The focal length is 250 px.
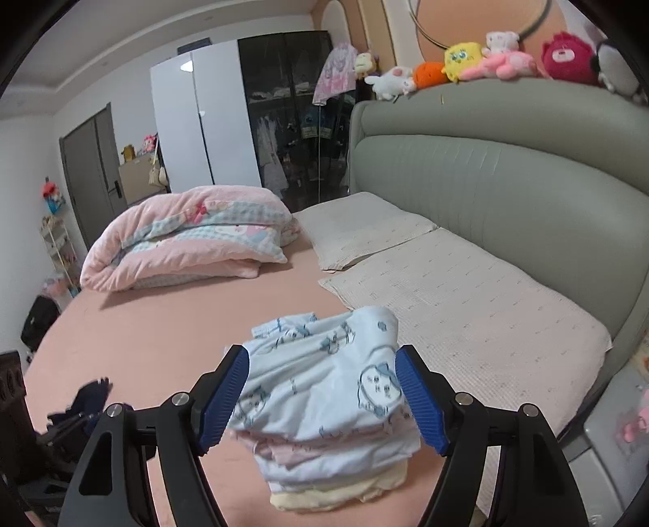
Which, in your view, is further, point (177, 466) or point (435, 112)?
point (435, 112)

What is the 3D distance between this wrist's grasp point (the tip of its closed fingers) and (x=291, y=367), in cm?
9.8

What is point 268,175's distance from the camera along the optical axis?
2.003m

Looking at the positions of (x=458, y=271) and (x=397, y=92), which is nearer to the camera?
(x=458, y=271)

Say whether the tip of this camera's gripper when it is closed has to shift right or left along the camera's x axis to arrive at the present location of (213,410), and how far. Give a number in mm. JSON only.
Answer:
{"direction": "left", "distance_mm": 40}

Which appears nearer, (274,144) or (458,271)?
(458,271)

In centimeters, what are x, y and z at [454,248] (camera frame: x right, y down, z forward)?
(37.5, -9.6, 64.7)

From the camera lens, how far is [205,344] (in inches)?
23.09

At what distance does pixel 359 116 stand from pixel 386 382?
152.4 cm

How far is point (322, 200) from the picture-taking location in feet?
7.512

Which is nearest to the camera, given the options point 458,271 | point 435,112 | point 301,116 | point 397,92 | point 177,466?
point 177,466

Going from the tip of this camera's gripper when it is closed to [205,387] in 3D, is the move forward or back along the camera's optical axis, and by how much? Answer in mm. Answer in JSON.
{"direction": "back", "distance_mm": 47}

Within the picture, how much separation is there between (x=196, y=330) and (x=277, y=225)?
462 millimetres

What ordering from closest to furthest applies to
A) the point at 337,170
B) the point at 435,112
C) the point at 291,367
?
the point at 291,367 → the point at 435,112 → the point at 337,170

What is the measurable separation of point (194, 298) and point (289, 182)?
5.338 feet

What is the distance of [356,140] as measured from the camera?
1337mm

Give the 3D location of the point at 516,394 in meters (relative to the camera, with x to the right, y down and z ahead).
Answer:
(0.291, 0.170, 0.265)

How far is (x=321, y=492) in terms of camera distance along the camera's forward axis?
218mm

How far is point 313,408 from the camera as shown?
0.640ft

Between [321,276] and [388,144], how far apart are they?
30.05 inches

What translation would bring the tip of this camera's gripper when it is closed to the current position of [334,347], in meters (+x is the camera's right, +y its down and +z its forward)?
(0.008, 0.026, 0.104)

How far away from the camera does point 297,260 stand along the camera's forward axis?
2.980 feet

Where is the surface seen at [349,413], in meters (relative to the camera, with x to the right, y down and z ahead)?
(0.019, 0.101, 0.173)

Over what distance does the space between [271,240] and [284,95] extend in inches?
66.43

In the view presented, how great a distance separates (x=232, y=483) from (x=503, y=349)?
51.0 cm

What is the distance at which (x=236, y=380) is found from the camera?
0.097m

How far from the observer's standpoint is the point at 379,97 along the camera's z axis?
3.492 ft
